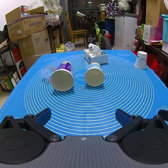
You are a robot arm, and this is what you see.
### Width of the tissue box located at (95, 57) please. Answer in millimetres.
Best guess: 85 mm.

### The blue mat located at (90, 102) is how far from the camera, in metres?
Looks like 0.288 m.

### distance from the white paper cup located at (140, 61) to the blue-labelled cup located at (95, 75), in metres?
Looks like 0.270 m.

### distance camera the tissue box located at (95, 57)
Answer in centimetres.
Looks like 44.5 cm.

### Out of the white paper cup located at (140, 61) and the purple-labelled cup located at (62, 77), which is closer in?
The closer one is the purple-labelled cup.

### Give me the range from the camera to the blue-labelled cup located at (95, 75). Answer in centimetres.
It's roughly 32.1 cm from the lens.

